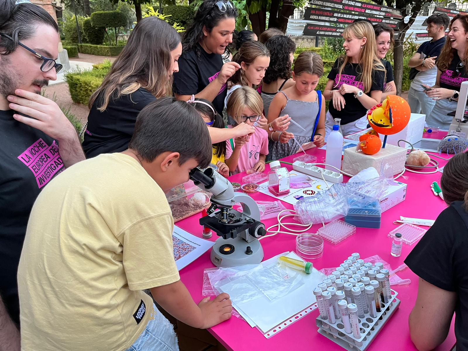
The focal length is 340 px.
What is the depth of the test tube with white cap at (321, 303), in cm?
108.4
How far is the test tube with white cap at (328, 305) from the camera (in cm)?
107.4
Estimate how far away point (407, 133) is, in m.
2.78
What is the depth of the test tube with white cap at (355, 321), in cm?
103.0
